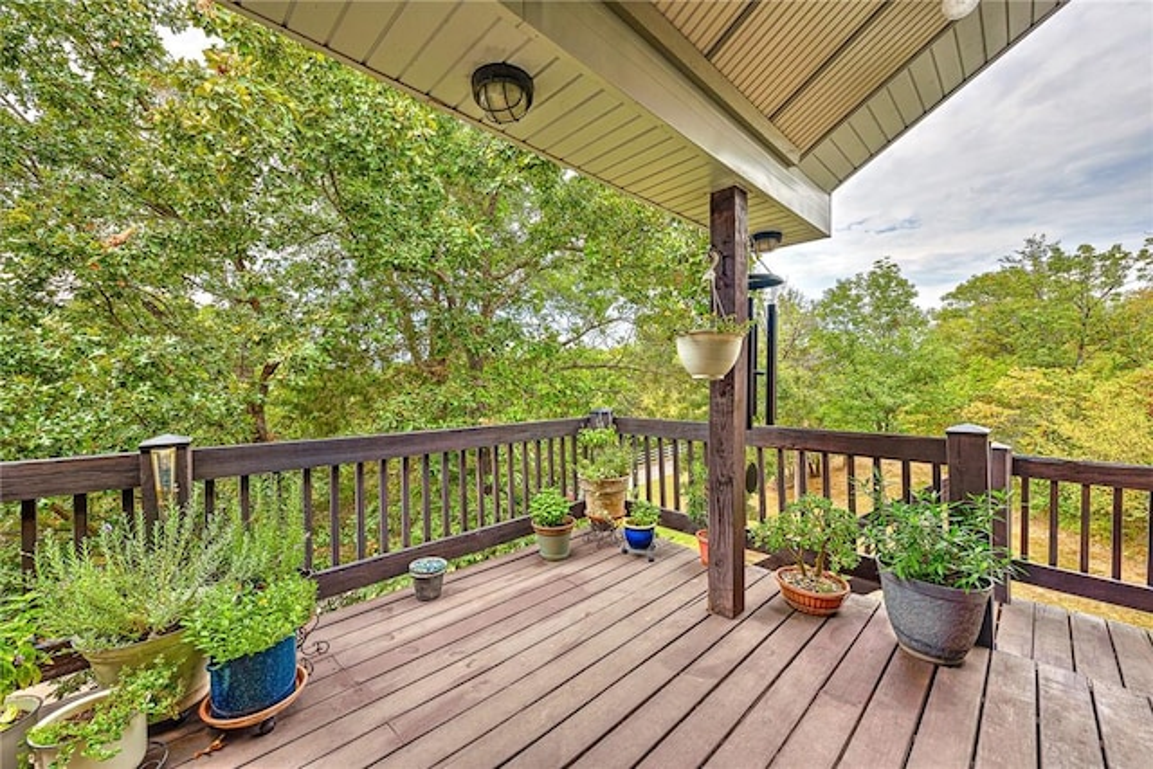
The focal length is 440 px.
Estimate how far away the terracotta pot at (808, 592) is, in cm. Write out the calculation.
Opposite edges: (775, 579), (850, 593)
Actual size ≈ 39.4 cm
Apparent size = √((850 − 775)² + (593 − 579)²) = 76 px
Depth = focal length × actual size / apparent size = 440 × 39.4 / 76 = 228.1 cm
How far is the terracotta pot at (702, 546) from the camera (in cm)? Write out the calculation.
Opposite edges: (700, 529), (706, 566)
Actual size ≈ 24.2 cm
Apparent size = √((706 − 700)² + (566 − 529)²) = 37 px
Depth = focal length × actual size / apparent size = 440 × 24.2 / 37 = 287.8 cm
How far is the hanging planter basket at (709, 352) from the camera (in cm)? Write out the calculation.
Opposite edges: (675, 344), (743, 344)
Actual size ≈ 32.4 cm
Apparent size = 743 − 675 = 68 px
Depth = focal length × actual size / apparent size = 440 × 32.4 / 68 = 209.6 cm
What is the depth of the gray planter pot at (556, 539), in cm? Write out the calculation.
Opposite edges: (565, 518), (565, 558)
Actual size ≈ 28.6 cm
Apparent size = 558 − 518 = 40 px
Depth = focal length × actual size / apparent size = 440 × 28.6 / 40 = 314.6 cm
